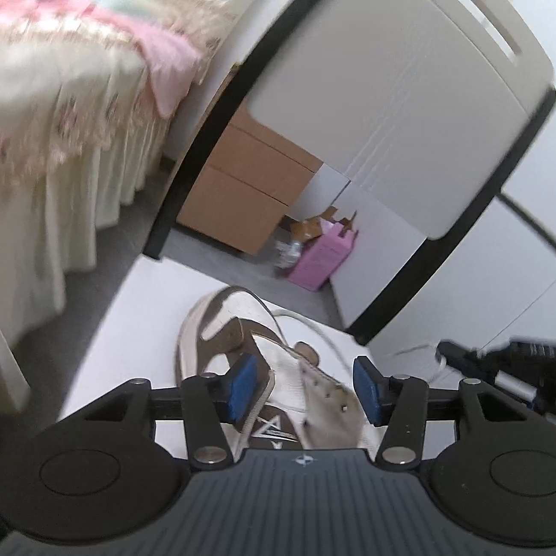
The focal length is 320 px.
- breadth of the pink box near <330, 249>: 14.0 cm.
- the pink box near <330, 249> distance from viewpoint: 119.4 cm.
